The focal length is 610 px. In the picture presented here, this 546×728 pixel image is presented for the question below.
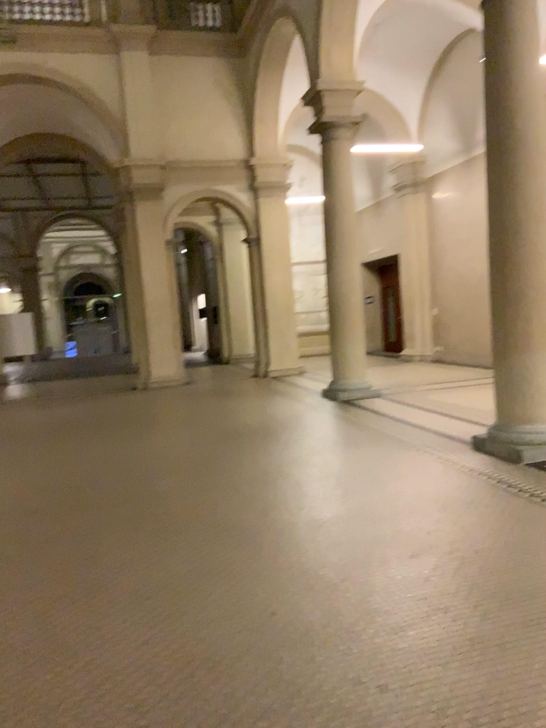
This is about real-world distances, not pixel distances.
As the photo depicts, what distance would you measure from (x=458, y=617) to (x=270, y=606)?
866 mm

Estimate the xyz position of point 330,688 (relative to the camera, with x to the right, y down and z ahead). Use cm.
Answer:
(22, 124, 227)

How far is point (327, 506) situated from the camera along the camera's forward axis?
14.2 feet

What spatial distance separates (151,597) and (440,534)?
1.74 meters

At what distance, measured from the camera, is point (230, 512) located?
4328mm

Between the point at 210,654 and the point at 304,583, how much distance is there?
0.74 metres

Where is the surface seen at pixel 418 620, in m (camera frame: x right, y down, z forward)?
(0.65, 1.18, 2.70)

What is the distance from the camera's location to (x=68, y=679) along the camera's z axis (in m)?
2.41

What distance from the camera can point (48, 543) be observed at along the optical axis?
154 inches

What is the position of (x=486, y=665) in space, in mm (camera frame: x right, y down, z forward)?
(830, 1197, 2342)

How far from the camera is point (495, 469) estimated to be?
487cm

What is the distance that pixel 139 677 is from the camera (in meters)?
2.40

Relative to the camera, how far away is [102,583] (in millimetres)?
3283

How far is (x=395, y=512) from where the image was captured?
4105mm

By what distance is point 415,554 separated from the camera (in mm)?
3396
